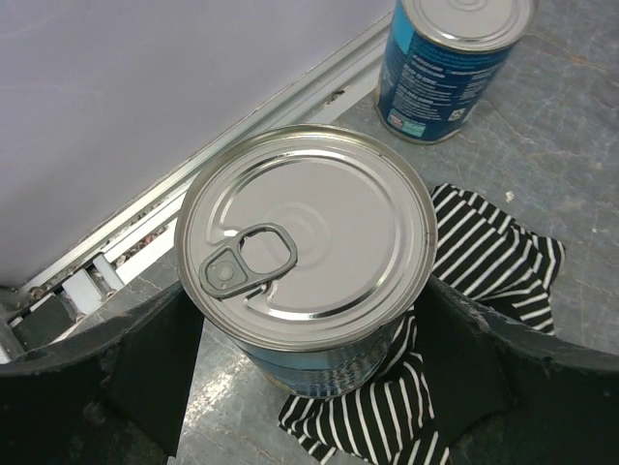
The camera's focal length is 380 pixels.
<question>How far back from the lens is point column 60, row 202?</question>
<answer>It's roughly 29.9 centimetres from the lens.</answer>
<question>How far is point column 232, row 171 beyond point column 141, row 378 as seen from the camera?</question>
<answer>That's about 3.7 centimetres.</answer>
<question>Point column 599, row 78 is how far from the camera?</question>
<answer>It's about 34.0 centimetres away.</answer>
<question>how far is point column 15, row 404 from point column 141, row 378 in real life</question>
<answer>I'd say 4.0 centimetres.</answer>
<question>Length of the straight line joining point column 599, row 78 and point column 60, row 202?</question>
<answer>About 47.8 centimetres.</answer>
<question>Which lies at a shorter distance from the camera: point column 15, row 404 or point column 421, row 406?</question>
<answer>Point column 15, row 404 is closer.</answer>
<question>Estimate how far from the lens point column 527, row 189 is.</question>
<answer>31.0 centimetres from the camera.</answer>
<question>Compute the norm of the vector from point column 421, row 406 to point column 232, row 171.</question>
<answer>Just about 19.0 centimetres.</answer>
